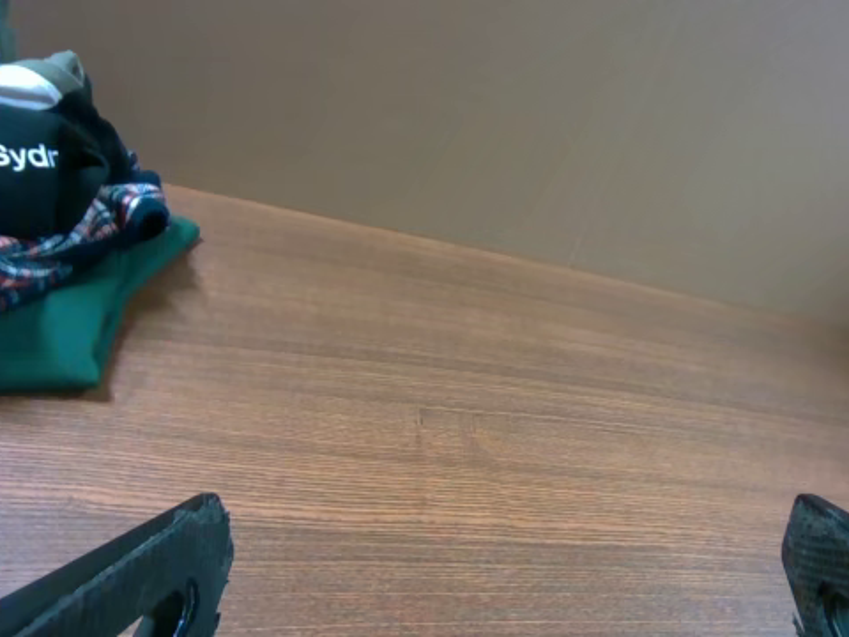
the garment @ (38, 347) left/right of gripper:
left
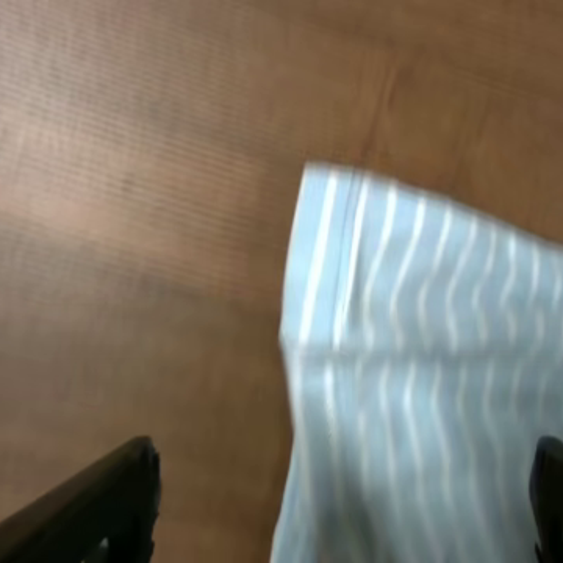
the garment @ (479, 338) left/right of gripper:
right
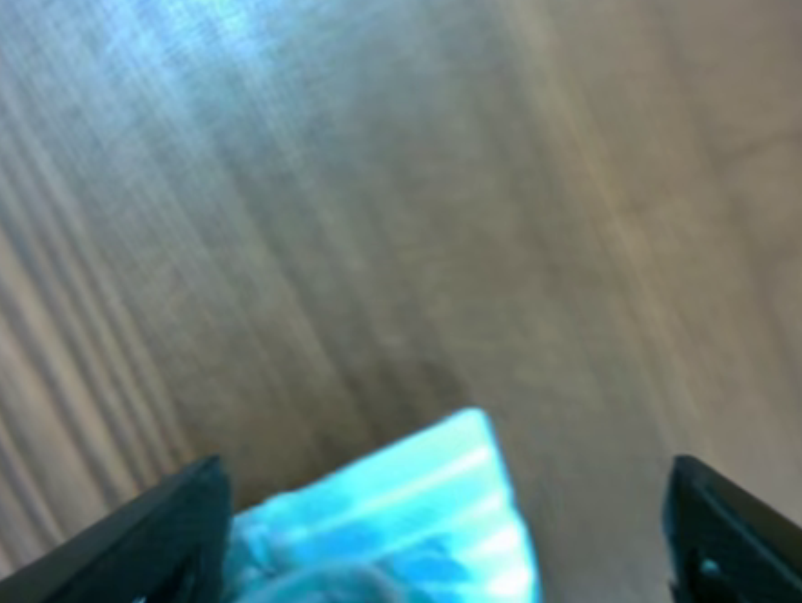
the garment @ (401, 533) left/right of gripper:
left
